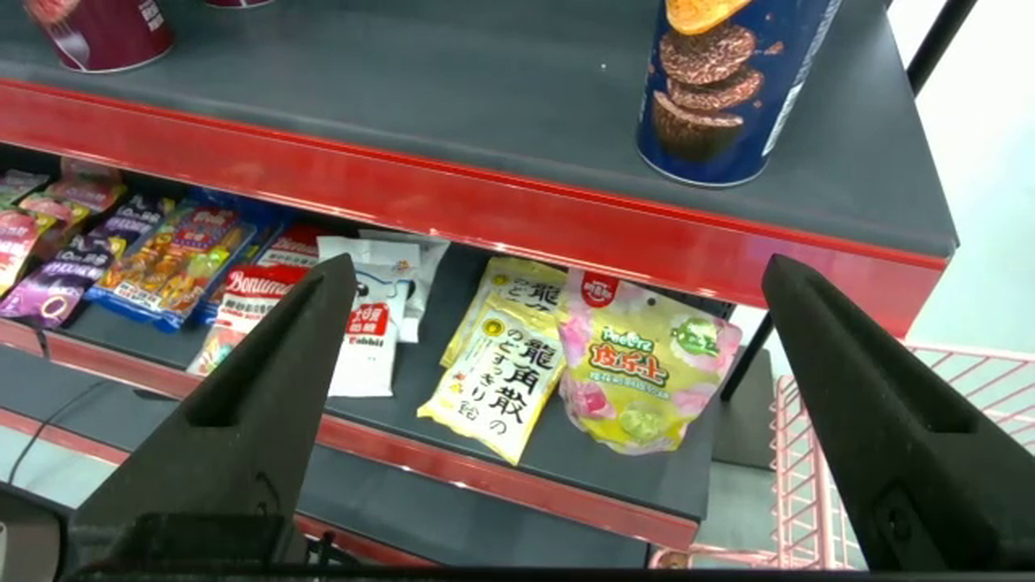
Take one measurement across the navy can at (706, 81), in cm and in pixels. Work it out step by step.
Actual span: about 6.4 cm
Endpoints: (650, 71), (796, 97)
Span in the image = sqrt((796 - 650)^2 + (97 - 71)^2) = 148 px
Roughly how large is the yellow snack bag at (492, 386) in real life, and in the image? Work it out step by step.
Actual span: about 18.5 cm
Endpoints: (468, 435), (532, 307)
Span in the image = sqrt((532 - 468)^2 + (435 - 307)^2) = 143 px
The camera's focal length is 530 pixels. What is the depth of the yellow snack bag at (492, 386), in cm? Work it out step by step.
Depth = focal length * actual span / span in the image = 530 * 18.5 / 143 = 68.6 cm
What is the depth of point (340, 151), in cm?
28.3
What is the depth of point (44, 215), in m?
0.796
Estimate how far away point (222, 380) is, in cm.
8.1
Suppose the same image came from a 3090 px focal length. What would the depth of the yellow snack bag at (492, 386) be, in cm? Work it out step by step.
Depth = focal length * actual span / span in the image = 3090 * 18.5 / 143 = 399.8 cm
